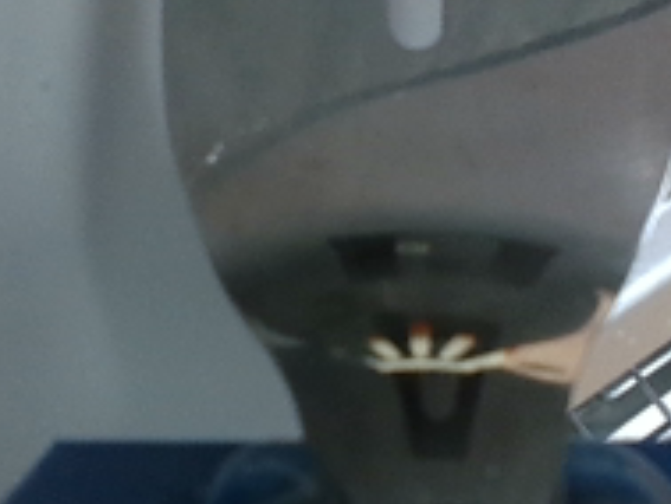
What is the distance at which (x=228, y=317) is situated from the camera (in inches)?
5.55

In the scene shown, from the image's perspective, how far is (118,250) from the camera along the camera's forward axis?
0.143 m

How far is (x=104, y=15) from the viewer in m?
0.151

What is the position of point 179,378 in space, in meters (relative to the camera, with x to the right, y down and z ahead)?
(-0.020, 0.016, 0.139)

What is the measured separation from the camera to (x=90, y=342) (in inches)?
5.51

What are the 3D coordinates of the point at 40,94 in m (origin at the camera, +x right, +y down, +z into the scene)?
(-0.040, -0.021, 0.148)

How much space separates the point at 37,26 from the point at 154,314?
4.3 cm

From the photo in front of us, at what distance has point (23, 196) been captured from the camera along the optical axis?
5.69 inches

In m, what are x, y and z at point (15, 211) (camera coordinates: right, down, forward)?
(-0.042, -0.005, 0.144)

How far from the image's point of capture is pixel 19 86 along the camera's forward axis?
0.148 meters

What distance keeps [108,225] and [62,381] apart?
21 mm

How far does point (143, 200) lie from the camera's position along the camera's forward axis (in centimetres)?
14.5

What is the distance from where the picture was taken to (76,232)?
5.65 inches

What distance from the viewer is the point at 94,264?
14.2 centimetres
